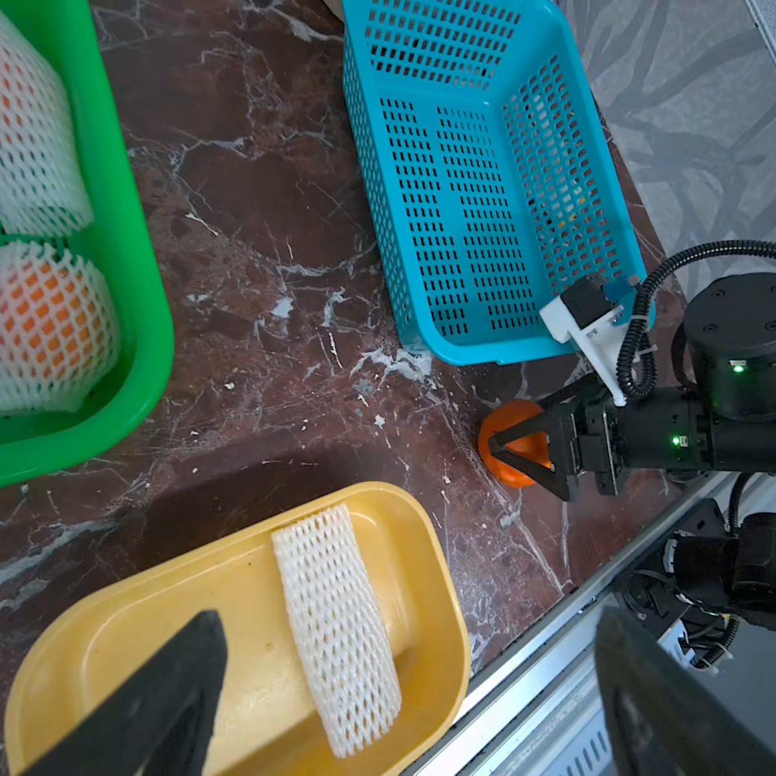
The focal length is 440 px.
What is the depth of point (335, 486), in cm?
35.7
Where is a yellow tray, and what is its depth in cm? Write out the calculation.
Location: (114, 628)
Edges: (48, 629), (465, 629)
Size in the image = 465 − 48 = 417 px
Physical size ≈ 24.1 cm
Depth = focal length × physical size ÷ size in the image = 440 × 24.1 ÷ 417 = 25.4 cm
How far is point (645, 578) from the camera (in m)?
0.46
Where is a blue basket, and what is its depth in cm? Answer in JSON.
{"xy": [494, 189], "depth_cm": 50.5}
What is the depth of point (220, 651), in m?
0.10
